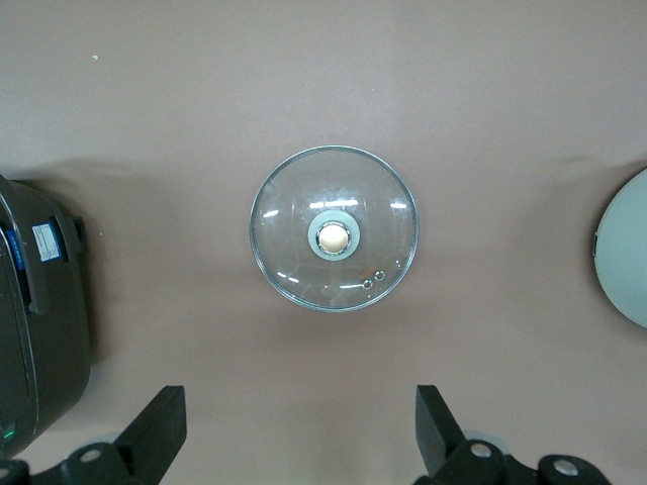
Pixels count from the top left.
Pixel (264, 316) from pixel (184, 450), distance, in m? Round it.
0.27 m.
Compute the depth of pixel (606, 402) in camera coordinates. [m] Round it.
0.59 m.
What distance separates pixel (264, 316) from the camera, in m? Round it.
0.59 m.
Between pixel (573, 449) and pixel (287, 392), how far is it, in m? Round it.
0.45 m.
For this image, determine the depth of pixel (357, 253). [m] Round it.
0.56 m.
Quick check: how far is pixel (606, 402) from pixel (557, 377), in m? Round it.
0.09 m.
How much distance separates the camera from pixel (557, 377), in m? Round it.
0.59 m.
